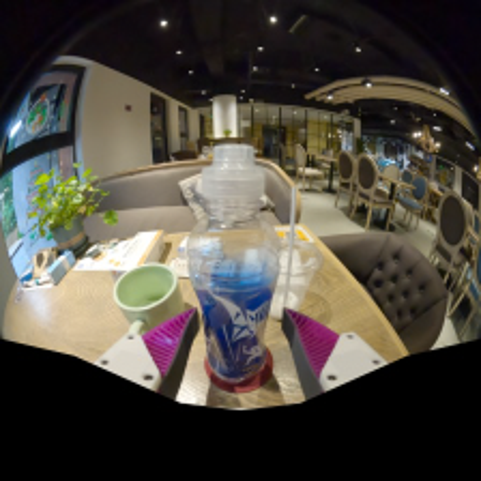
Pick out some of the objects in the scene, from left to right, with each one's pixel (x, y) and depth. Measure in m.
- white book: [121, 256], 0.334 m
- gray sofa: [147, 198], 1.341 m
- green ceramic mug: [149, 295], 0.287 m
- gray cushion: [175, 220], 1.146 m
- gray cushion: [190, 192], 1.235 m
- red round coaster: [263, 376], 0.189 m
- wooden dining chair: [303, 170], 3.434 m
- clear plastic cup: [305, 256], 0.256 m
- wooden dining chair: [346, 164], 2.298 m
- wooden dining chair: [368, 175], 1.853 m

